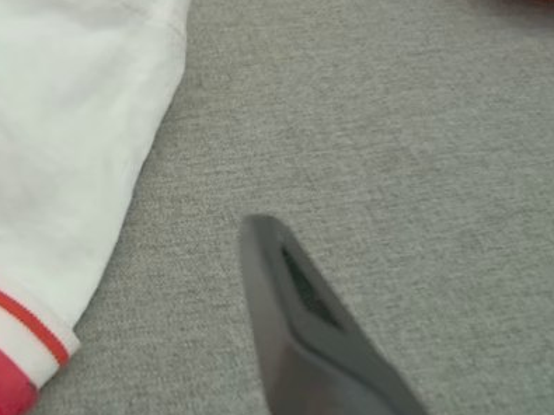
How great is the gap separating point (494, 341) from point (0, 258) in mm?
123

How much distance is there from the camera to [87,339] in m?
0.166

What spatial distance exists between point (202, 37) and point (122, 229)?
9.7 centimetres

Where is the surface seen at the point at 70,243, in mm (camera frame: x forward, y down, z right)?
(170, 9, -51)

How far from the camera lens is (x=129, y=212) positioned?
19.4 centimetres

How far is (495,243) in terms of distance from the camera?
0.211 meters

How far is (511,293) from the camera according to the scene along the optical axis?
201 millimetres

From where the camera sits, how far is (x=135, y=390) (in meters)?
0.161

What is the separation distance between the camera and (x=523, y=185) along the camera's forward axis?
0.746 ft

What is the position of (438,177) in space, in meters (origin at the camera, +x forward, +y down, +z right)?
(0.224, -0.009, 0.045)

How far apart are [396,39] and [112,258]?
0.142 metres

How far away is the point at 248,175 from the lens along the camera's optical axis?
210 mm

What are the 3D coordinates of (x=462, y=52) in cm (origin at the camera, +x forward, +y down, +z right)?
(26.9, -5.5, 6.2)

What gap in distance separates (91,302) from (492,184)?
0.123 m

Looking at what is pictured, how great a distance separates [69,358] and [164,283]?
0.032m

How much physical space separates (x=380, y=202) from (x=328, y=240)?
22 mm

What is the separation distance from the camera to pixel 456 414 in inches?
6.95

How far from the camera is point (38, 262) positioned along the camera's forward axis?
0.165 m
